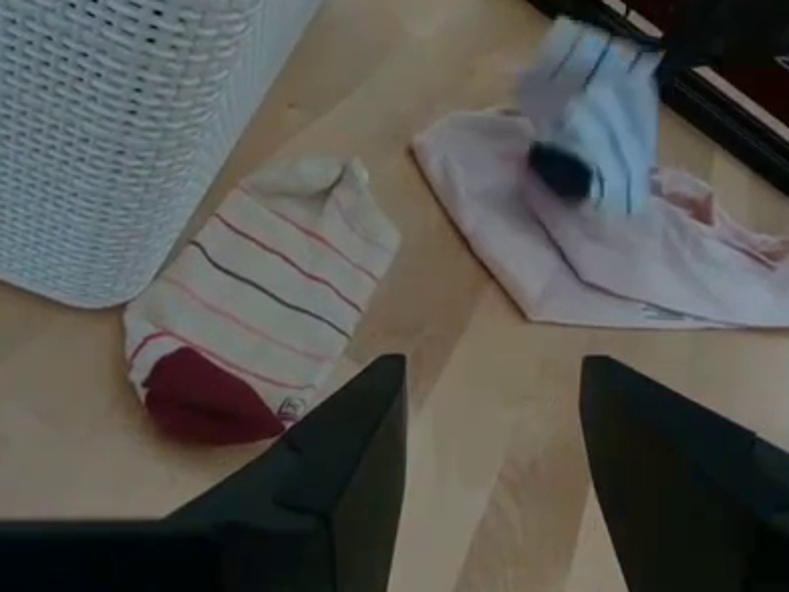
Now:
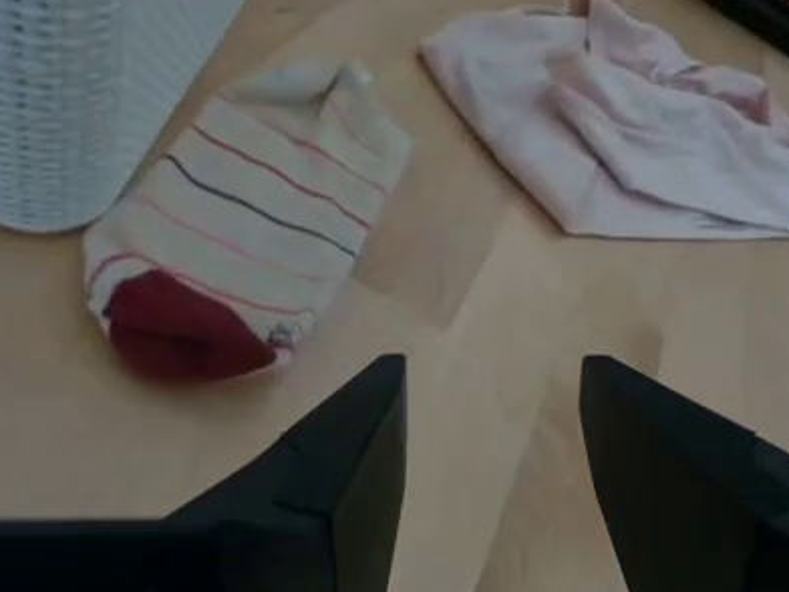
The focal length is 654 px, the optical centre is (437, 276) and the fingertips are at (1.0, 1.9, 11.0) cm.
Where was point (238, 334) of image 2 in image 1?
[253, 406]
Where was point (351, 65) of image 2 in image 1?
[352, 163]
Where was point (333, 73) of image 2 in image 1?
[337, 171]
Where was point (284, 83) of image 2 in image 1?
[296, 180]
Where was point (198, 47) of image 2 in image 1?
[226, 148]
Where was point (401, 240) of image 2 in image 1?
[387, 323]
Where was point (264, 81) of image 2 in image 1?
[279, 177]
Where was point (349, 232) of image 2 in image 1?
[345, 315]
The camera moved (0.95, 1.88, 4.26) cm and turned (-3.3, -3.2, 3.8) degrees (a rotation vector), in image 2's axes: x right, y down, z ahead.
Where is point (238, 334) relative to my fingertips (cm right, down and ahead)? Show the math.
Same point in image 1: (253, 406)
Lens distortion: small
Without the rotation = (253, 406) rotated by (3.3, 3.2, -3.8) degrees = (301, 376)
Parallax in x = 301 − 238 = 63 px
Pixels from centre = 301 − 437 = -136 px
Depth = (focal length × move right − pixels from centre × move ahead) / parallax = (654 × 0.95 − (-136) × 4.26) / 63 = (621.3 − (-579.36)) / 63 = 1200.66 / 63 = 19.1 cm
Right of the camera = (x − centre x) × depth / focal length = (238 − 437) × 19.1 / 654 = -5.8 cm
Down from the camera = (y − centre y) × depth / focal length = (334 − 276) × 19.1 / 654 = 1.7 cm
From the fingertips = (right, down, depth) − fingertips = (-5.8, 1.7, 19.1) − (1.0, 1.9, 11.0) = (-6.8, -0.2, 8.1) cm
Would closing now pinch that exact spot? no
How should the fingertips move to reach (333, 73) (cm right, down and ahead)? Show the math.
Same point in image 1: (337, 171)
Lens distortion: small
Without the rotation = (337, 171) rotated by (3.3, 3.2, -3.8) degrees = (365, 139)
Parallax in y = 139 − 73 = 66 px
Pixels from centre = 139 − 276 = -137 px
Depth = (focal length × move down − pixels from centre × move ahead) / parallax = (654 × 1.88 − (-137) × 4.26) / 66 = (1229.52 − (-583.62)) / 66 = 1813.14 / 66 = 27.5 cm
Right of the camera = (x − centre x) × depth / focal length = (333 − 437) × 27.5 / 654 = -4.4 cm
Down from the camera = (y − centre y) × depth / focal length = (73 − 276) × 27.5 / 654 = -8.5 cm
From the fingertips = (right, down, depth) − fingertips = (-4.4, -8.5, 27.5) − (1.0, 1.9, 11.0) = (-5.4, -10.4, 16.5) cm
Would closing now pinch that exact spot? no
